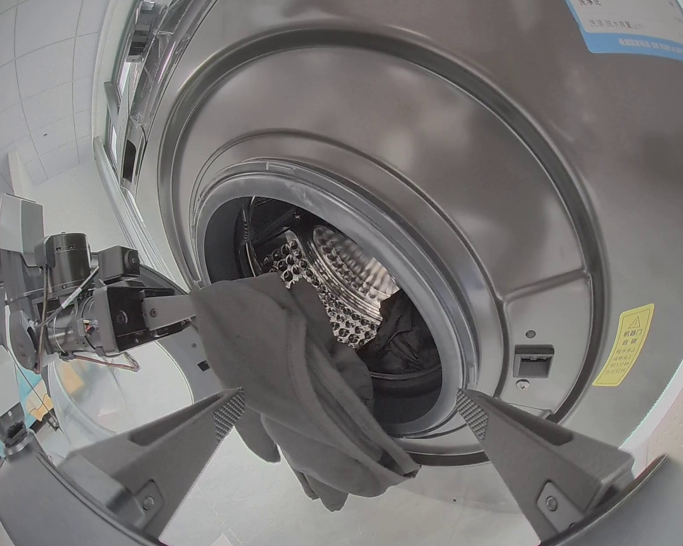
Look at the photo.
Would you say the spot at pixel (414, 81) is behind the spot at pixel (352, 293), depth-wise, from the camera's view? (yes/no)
No.
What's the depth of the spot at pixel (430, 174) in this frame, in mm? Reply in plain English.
Roughly 84 mm from the viewpoint.
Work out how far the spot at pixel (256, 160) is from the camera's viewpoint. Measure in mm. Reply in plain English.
Roughly 128 mm from the viewpoint.
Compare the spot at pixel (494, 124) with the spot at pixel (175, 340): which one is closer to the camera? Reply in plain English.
Should be the spot at pixel (494, 124).
